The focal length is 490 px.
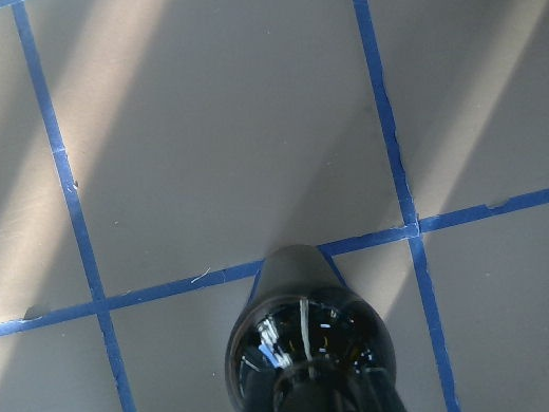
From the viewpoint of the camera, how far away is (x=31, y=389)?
0.382 metres

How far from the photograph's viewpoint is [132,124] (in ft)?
1.192

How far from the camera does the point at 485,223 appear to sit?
0.345m

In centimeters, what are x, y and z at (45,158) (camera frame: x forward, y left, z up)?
(37.1, 17.1, 3.5)

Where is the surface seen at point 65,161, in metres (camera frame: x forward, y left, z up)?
(0.369, 0.156, 0.034)

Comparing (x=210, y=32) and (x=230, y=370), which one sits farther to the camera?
(x=210, y=32)

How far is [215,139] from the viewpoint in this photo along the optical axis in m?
0.358

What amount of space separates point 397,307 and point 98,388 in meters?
0.237

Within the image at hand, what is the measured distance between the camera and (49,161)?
37.0 cm

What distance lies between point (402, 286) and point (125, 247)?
20.8 cm

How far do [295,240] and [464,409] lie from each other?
0.579ft

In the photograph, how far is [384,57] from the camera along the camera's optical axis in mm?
345

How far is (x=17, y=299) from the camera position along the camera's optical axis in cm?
37.9

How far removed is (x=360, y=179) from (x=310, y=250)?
0.064 meters

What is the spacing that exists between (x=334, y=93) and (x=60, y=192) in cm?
21.6

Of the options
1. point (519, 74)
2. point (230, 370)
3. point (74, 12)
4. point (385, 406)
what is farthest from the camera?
point (74, 12)

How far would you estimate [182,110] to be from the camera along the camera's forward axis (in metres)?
0.359

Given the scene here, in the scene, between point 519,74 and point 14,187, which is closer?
point 519,74

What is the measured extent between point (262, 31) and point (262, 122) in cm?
6.4

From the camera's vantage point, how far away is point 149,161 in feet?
1.193

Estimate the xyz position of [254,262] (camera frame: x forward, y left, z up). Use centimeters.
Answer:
(36.0, 1.4, -4.2)

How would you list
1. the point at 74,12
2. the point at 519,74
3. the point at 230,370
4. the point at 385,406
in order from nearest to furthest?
the point at 385,406 < the point at 230,370 < the point at 519,74 < the point at 74,12

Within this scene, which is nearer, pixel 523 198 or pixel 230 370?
pixel 230 370
